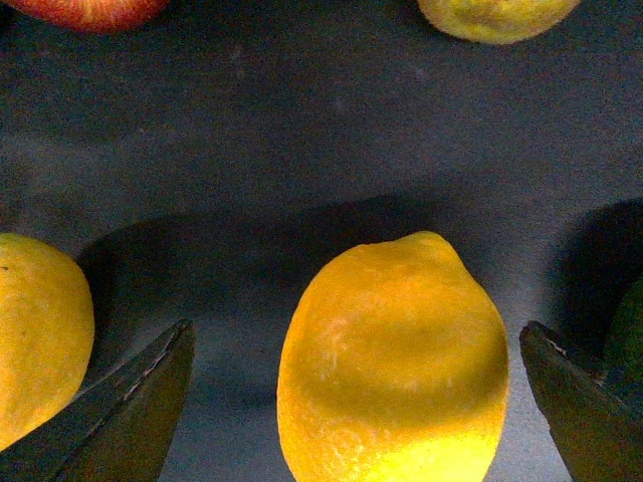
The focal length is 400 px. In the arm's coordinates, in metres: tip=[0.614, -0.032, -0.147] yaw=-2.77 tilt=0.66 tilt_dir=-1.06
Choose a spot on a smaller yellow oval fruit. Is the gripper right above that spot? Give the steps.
Smaller yellow oval fruit: pixel (478, 20)
Going straight down, the gripper lands at: (353, 335)
Offset right in the picture ≈ 0.040 m
Offset up in the picture ≈ 0.097 m
Picture right, in the arm's axes = (cos(yaw), sin(yaw)) = (cos(-2.77), sin(-2.77)) = (-0.932, -0.363)
Picture up, in the arm's axes = (-sin(yaw), cos(yaw)) = (0.363, -0.932)
Move = offset right × picture right + offset up × picture up = 0.040 × (-0.932, -0.363) + 0.097 × (0.363, -0.932) = (-0.002, -0.105) m
New position = tip + move = (0.614, -0.032) + (-0.002, -0.105) = (0.612, -0.137) m
Distance to move = √((-0.002)² + (-0.105)²) = 0.105 m
Lined up (within 0.02 m)? 0.105 ≥ 0.02, so no
